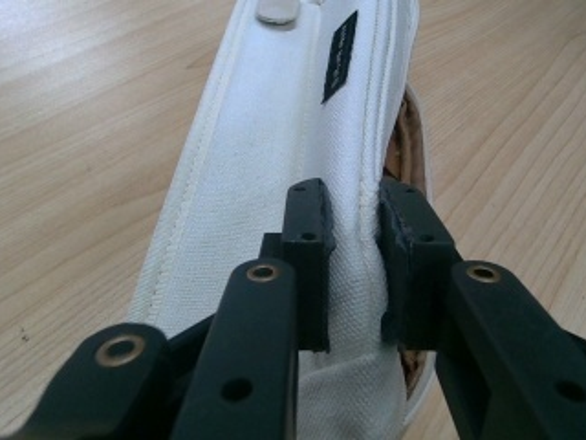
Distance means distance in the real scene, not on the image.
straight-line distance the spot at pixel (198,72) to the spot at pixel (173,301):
13.9 cm
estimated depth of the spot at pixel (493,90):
25.6 cm
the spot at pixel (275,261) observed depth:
8.1 cm
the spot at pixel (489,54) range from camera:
27.7 cm
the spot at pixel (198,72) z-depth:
23.7 cm
